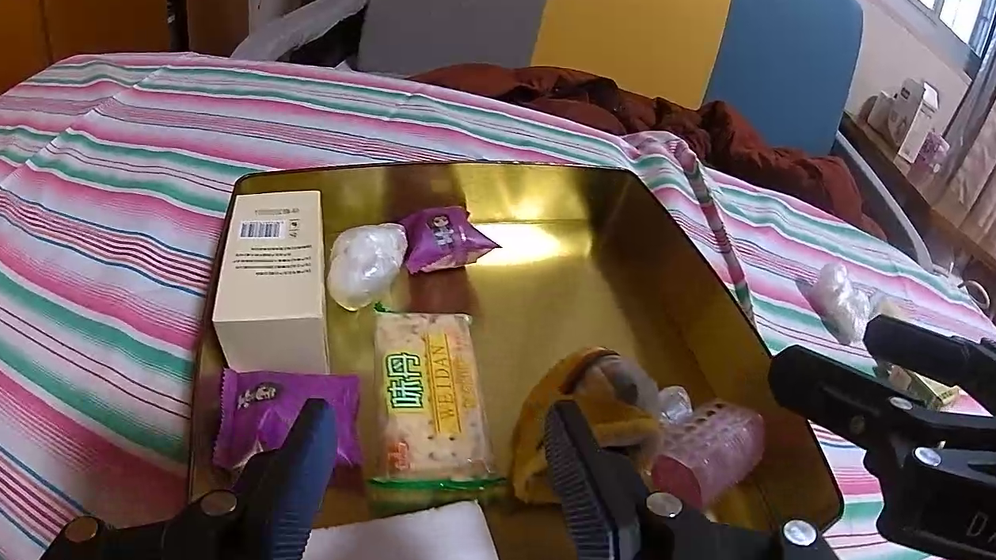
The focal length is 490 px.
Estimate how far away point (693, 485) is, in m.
0.17
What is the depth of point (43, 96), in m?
0.45
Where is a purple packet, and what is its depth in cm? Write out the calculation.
Pixel: (443, 238)
Endpoints: (444, 207), (453, 267)
Span in the image = sqrt((453 - 444)^2 + (267 - 207)^2) = 61 px
Real span: about 3.7 cm
Depth = focal length * real span / span in the image = 490 * 3.7 / 61 = 29.7 cm
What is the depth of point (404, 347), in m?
0.23
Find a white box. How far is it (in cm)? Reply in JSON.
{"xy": [268, 306], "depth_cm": 20.4}
